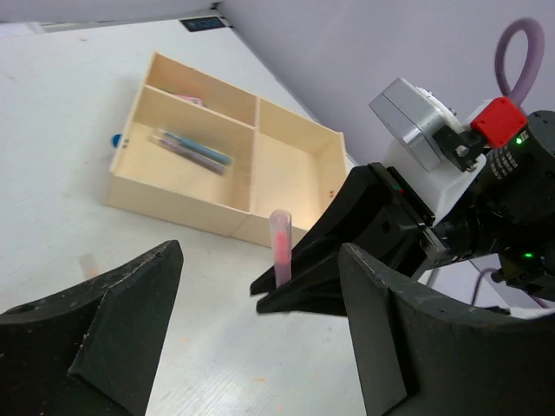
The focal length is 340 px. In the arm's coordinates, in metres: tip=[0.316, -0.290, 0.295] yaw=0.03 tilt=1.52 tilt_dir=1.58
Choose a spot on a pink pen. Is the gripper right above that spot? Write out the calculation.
Pink pen: at (280, 218)
Where the gripper would land: (135, 365)
Gap right in the image ≈ 0.026 m
Gap up in the image ≈ 0.041 m
Image right, in the arm's axes = (cos(yaw), sin(yaw)) = (cos(0.03), sin(0.03)) = (1.000, 0.030)
Image up, in the arm's axes = (-sin(yaw), cos(yaw)) = (-0.030, 1.000)
Move = gap right × image right + gap up × image up = 0.026 × (1.000, 0.030) + 0.041 × (-0.030, 1.000) = (0.025, 0.042) m
New position = tip + move = (0.316, -0.290) + (0.025, 0.042) = (0.341, -0.248) m
Length of the move = √(0.025² + 0.042²) = 0.049 m
Lined up (within 0.02 m)? 0.049 ≥ 0.02, so no
